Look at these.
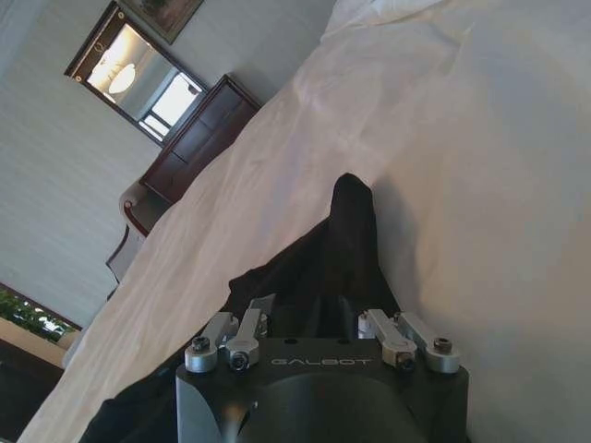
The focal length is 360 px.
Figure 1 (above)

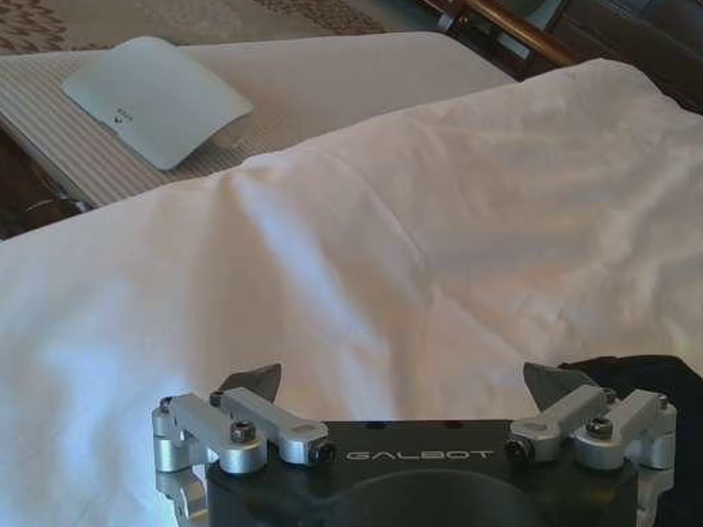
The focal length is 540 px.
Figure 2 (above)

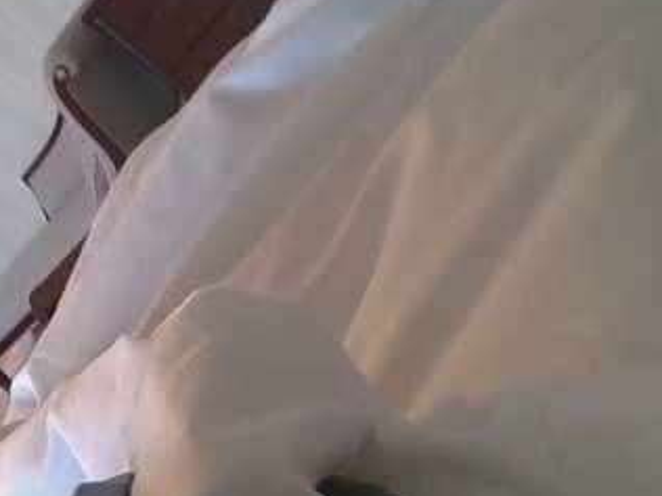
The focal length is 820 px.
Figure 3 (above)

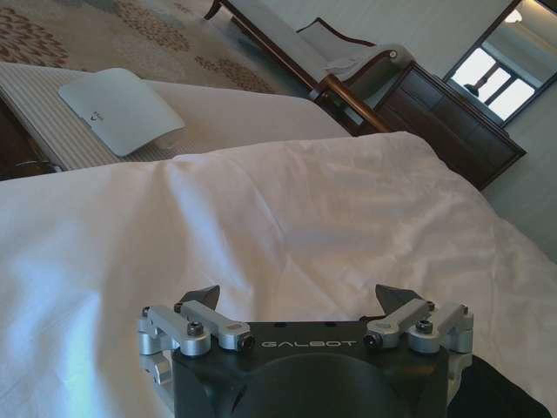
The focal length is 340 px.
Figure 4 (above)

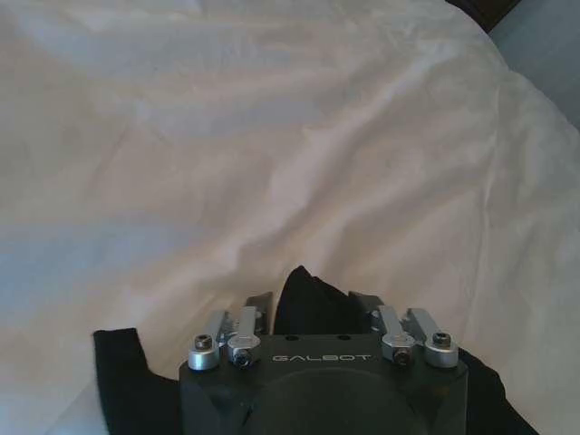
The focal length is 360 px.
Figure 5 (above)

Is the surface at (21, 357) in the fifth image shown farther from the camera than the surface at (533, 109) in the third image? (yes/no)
No
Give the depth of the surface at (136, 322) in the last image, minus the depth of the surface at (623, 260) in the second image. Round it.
-38 cm
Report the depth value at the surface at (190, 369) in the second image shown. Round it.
26 cm
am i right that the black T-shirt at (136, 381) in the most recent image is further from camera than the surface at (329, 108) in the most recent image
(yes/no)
No
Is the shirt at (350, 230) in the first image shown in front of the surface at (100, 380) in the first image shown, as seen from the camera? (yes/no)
Yes
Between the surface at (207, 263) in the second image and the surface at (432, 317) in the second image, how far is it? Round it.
16 cm
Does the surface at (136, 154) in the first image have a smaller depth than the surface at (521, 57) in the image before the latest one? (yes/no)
No
